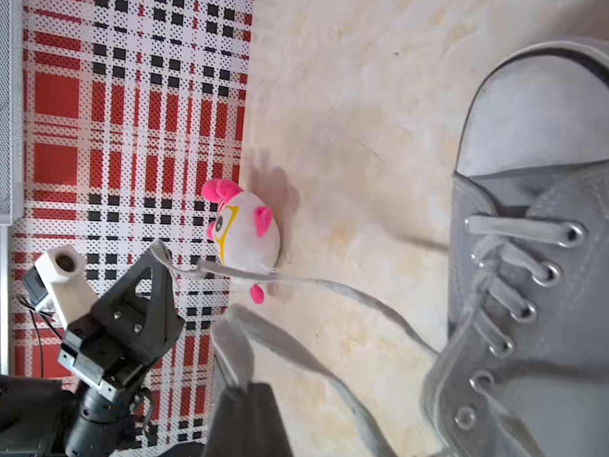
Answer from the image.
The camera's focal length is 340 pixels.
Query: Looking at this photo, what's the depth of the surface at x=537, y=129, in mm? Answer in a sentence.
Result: Relative to the camera, the surface at x=537, y=129 sits at a depth of 159 mm.
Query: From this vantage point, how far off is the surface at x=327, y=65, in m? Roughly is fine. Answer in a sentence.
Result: The estimated depth of the surface at x=327, y=65 from the camera is 0.38 m.
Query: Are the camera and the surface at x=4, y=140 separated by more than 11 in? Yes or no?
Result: Yes.
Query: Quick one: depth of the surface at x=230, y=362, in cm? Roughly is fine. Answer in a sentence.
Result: The depth of the surface at x=230, y=362 is 10 cm.
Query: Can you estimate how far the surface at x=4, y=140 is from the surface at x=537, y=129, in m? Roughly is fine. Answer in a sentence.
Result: In the real scene, the surface at x=537, y=129 and the surface at x=4, y=140 are separated by 0.68 m, point to point.
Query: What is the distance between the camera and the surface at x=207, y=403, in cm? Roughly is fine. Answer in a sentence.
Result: The surface at x=207, y=403 sits 78 cm from the camera.
